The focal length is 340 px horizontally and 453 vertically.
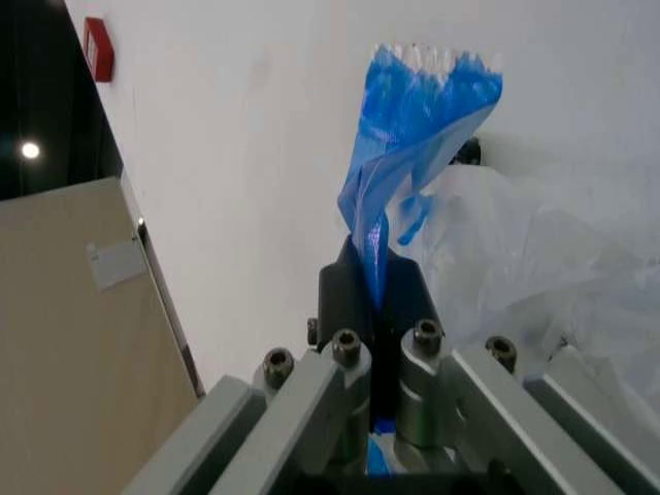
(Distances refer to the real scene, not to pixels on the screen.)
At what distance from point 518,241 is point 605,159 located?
8.2cm

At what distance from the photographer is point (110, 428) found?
70.16 inches

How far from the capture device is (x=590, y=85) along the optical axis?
0.880 feet

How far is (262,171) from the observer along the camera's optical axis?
56.1cm

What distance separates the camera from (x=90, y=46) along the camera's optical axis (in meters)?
0.825

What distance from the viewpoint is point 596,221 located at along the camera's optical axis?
28.0 cm

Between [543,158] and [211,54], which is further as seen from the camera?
[211,54]

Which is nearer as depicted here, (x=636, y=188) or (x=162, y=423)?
(x=636, y=188)

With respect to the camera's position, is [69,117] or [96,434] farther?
[69,117]

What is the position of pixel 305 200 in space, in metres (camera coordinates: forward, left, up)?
(0.508, 0.030, 0.059)

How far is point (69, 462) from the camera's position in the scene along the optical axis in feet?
5.399

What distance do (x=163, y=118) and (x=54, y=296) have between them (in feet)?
5.333

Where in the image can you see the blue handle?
(418, 113)

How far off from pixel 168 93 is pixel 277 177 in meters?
0.345

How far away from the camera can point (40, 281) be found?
1822 millimetres

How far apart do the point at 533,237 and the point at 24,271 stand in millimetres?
2361

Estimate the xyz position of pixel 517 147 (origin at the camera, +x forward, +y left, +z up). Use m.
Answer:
(0.311, -0.180, 0.074)

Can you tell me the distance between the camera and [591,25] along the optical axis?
0.261m
